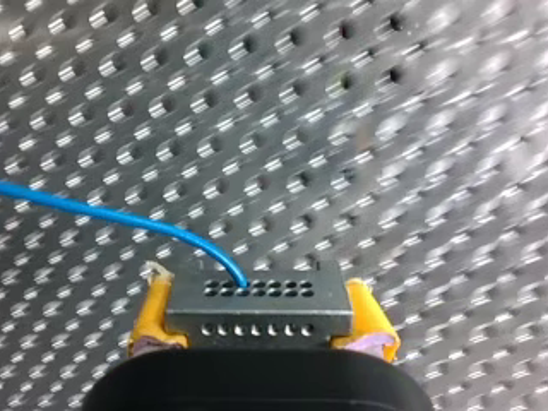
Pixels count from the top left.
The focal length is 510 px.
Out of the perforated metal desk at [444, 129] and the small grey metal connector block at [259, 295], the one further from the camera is the perforated metal desk.
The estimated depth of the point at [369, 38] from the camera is 21.2 centimeters.
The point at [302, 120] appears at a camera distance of 22.6 centimeters.
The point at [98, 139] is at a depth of 24.2 centimeters.
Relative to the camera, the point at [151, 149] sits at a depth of 24.0 centimeters.
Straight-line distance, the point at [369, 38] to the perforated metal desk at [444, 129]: 4.9 centimeters.
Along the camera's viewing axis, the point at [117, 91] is 23.3 centimeters out.
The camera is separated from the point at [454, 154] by 22.2 centimeters.
